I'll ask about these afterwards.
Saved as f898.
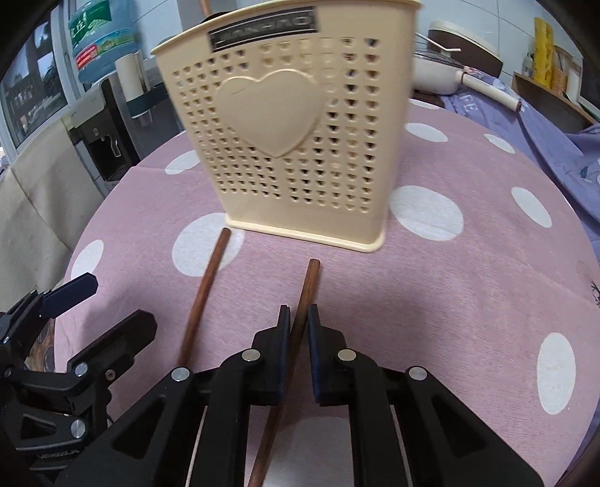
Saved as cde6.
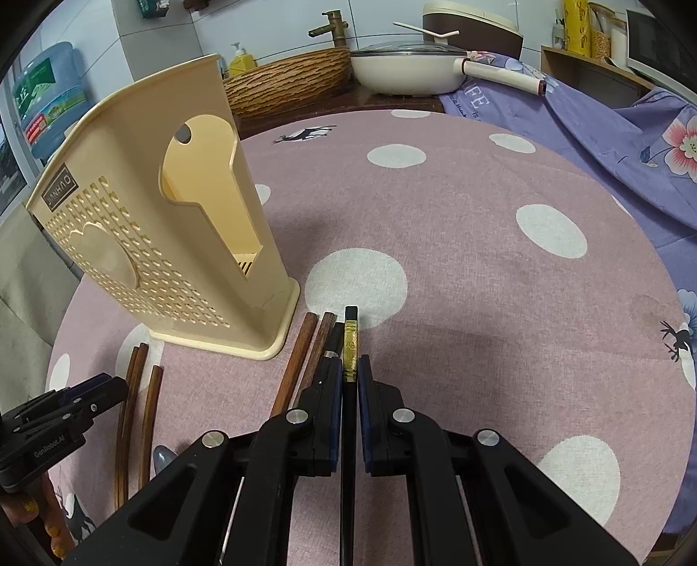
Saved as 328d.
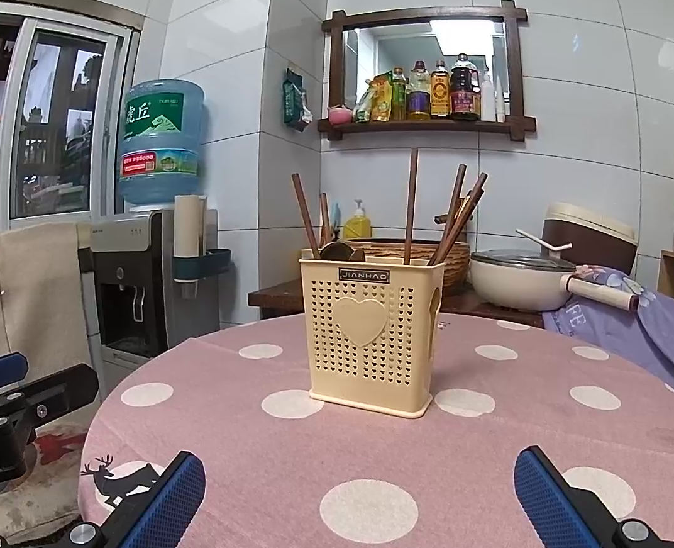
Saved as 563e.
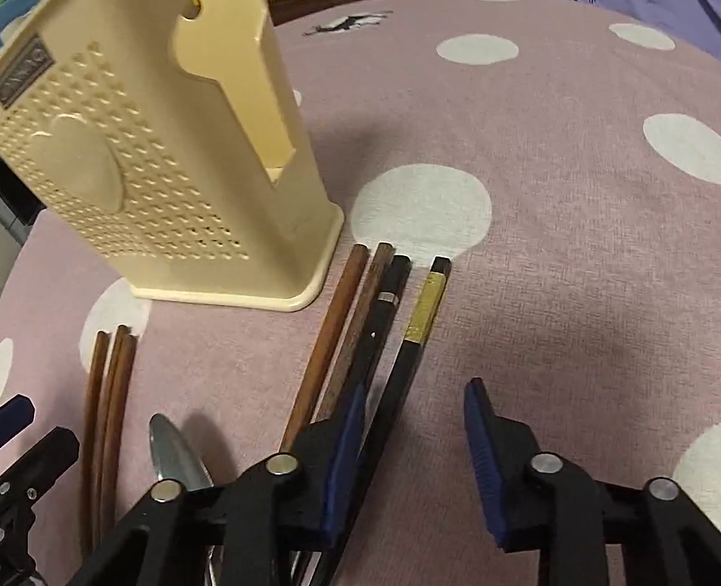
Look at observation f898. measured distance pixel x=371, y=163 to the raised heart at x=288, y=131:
1.7 in
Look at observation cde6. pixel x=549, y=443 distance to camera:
3.7 in
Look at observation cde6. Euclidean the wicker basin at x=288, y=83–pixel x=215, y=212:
22.0 in
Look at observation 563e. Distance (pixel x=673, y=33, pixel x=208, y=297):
24.2 in
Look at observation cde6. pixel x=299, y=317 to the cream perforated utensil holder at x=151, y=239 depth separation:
3.7 in
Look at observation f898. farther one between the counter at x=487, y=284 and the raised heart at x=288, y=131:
The counter
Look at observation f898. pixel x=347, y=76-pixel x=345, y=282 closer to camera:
Pixel x=347, y=76
